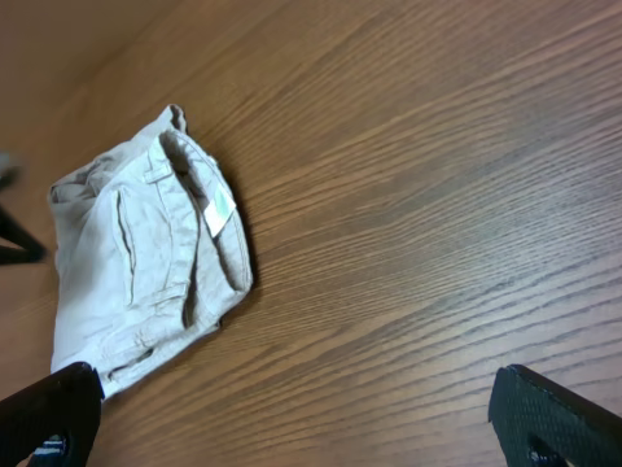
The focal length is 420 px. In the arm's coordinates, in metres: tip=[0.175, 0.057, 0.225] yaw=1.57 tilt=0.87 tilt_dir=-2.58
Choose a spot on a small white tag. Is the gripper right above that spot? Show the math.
Small white tag: pixel (219, 209)
Spot straight below the gripper: (481, 362)
Error right in the picture ≈ -0.243 m
Error up in the picture ≈ 0.152 m
Picture right, in the arm's axes = (cos(yaw), sin(yaw)) = (cos(1.57), sin(1.57)) = (0.001, 1.000)
Picture up, in the arm's axes = (-sin(yaw), cos(yaw)) = (-1.000, 0.001)
Move = error right * picture right + error up * picture up = -0.243 * (0.001, 1.000) + 0.152 * (-1.000, 0.001) = (-0.152, -0.243) m
Target = tip + move = (0.175, 0.057) + (-0.152, -0.243) = (0.023, -0.186) m
Length of the move = sqrt((-0.152)^2 + (-0.243)^2) = 0.287 m
Lined up (within 0.02 m)? 0.287 >= 0.02, so no
